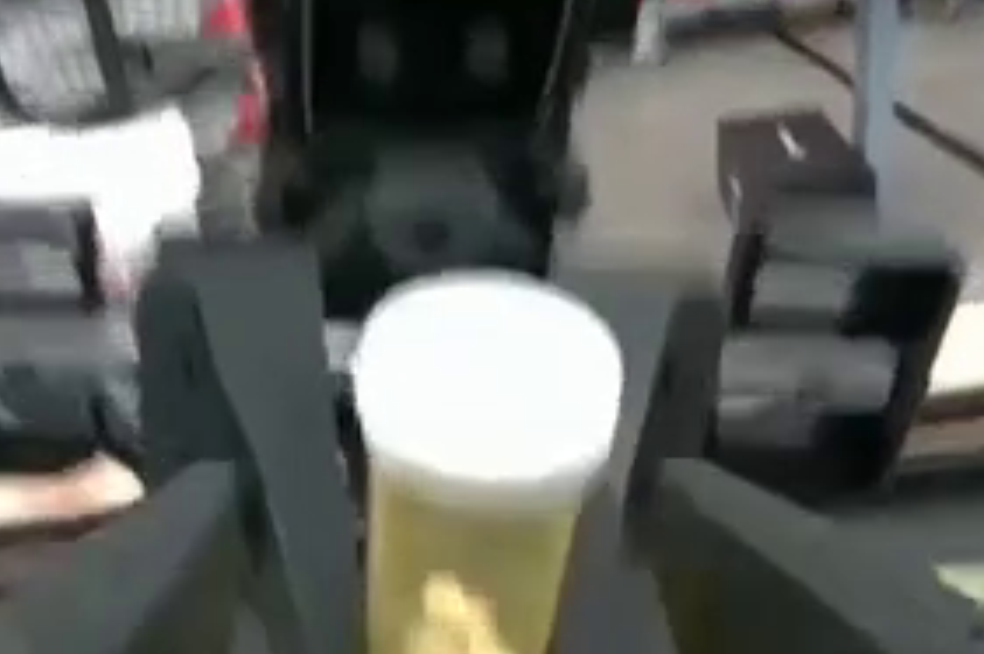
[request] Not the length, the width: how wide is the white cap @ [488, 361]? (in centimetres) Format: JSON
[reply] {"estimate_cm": 3}
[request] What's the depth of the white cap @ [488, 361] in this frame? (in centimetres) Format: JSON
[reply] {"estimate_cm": 12}
